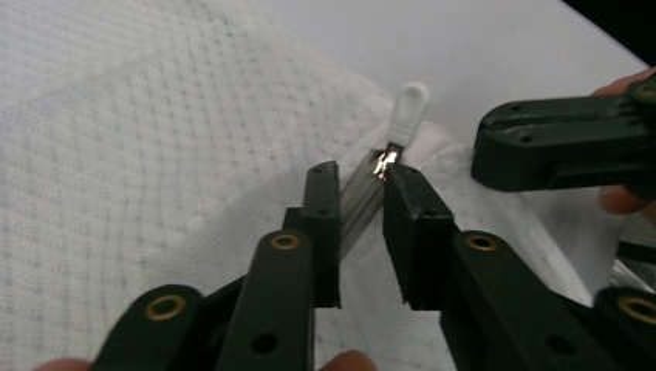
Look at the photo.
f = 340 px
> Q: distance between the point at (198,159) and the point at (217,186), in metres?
Taking depth into account, the point at (198,159) and the point at (217,186) are 0.014 m apart.
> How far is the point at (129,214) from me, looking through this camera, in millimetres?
The camera is separated from the point at (129,214) by 116 mm.
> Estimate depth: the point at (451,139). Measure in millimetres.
From where the picture was taken, the point at (451,139) is about 174 mm away.
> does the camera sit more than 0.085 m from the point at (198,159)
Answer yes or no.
yes
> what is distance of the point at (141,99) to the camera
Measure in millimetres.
The camera sees the point at (141,99) at a depth of 137 mm.
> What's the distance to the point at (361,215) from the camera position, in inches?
The distance from the camera to the point at (361,215) is 4.8 in.
